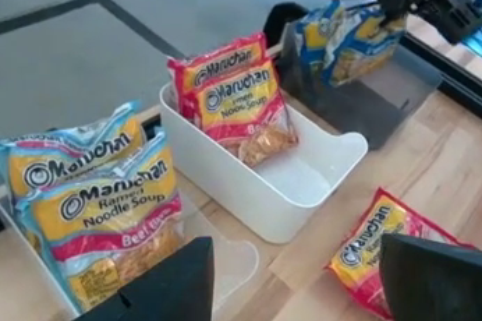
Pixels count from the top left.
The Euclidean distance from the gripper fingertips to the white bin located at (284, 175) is 418 millimeters.
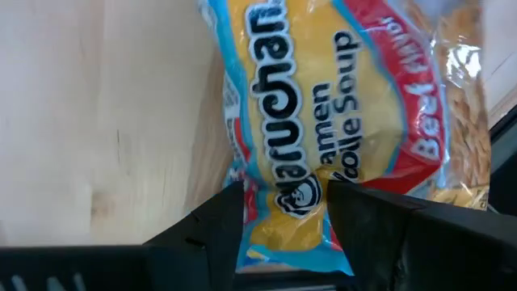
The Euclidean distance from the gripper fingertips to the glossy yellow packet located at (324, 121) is 34 millimeters.
